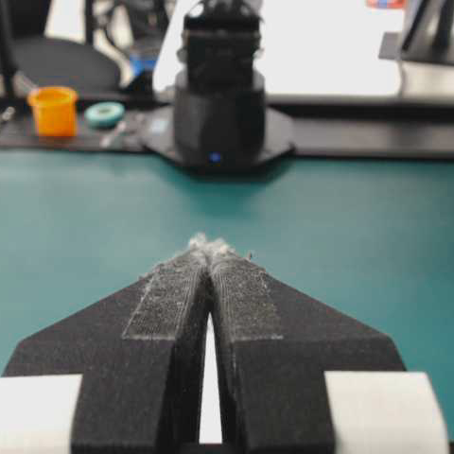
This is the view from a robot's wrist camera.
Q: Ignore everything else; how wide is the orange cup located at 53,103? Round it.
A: around 0.06 m
